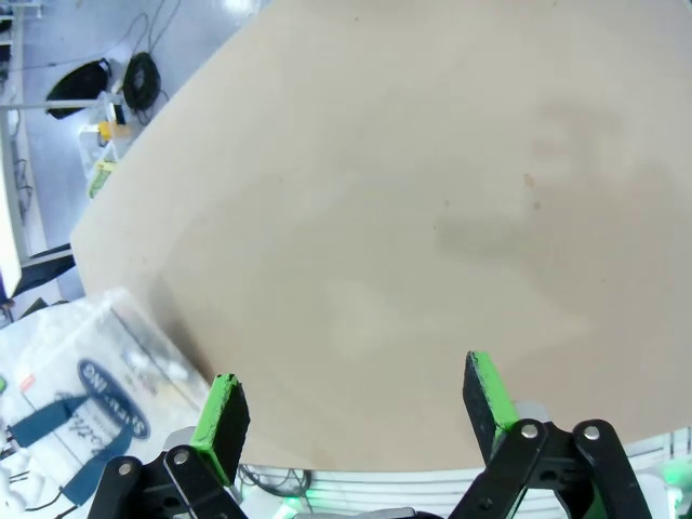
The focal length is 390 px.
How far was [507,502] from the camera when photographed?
0.06 metres

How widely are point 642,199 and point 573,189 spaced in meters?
0.05

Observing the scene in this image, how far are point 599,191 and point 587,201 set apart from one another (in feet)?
0.04

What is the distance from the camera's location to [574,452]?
0.08m

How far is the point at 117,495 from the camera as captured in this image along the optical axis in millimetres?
72

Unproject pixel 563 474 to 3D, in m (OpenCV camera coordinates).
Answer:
(0.056, 0.050, 0.078)

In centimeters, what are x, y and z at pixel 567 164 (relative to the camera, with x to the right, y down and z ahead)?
(16.0, -7.5, 24.0)

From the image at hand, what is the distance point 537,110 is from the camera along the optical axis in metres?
0.24

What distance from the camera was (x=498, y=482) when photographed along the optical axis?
2.67 inches

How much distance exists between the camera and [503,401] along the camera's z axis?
0.10 metres

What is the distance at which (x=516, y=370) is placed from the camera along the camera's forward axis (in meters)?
0.30

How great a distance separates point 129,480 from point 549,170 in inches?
11.46

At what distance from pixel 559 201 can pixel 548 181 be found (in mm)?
17

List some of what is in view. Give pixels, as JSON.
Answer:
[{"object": "bag", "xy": [92, 377]}]

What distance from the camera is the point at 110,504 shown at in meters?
0.07
